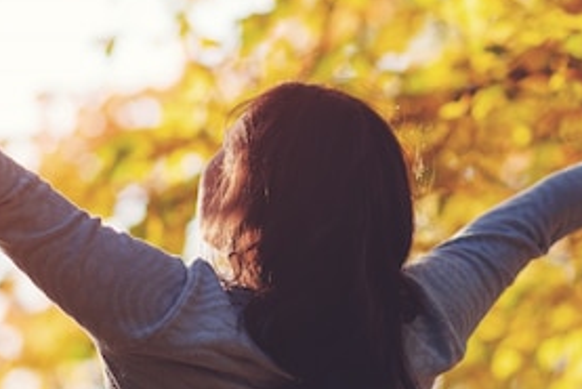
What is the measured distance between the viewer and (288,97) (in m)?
2.40

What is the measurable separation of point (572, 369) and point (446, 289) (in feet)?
14.8

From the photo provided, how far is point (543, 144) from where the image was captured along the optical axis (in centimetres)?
559

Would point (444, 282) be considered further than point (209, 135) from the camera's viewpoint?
No

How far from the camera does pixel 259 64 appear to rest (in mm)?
5825

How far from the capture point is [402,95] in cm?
515

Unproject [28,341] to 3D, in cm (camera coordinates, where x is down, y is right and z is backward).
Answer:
(62, -110, -778)

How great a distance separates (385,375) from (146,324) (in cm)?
33

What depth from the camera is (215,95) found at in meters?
5.93

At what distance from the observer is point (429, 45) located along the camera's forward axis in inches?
270

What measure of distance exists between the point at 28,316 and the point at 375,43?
2.38 m

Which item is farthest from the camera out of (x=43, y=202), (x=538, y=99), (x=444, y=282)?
(x=538, y=99)

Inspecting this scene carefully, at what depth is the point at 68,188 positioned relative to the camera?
6.14 metres

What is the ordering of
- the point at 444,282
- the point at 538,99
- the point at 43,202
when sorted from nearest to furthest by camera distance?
the point at 43,202 < the point at 444,282 < the point at 538,99

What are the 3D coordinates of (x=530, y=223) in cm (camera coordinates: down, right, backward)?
(4, 36, -278)

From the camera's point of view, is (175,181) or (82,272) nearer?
(82,272)

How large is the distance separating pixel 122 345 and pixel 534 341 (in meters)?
4.72

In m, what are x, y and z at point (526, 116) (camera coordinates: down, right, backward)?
(-0.23, 0.70, -5.55)

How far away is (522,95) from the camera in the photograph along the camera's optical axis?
17.3ft

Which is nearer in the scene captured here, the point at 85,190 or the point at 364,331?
the point at 364,331

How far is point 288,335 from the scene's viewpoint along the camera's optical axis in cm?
228

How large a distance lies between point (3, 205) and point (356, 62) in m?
3.19

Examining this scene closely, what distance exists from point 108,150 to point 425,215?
1014 millimetres
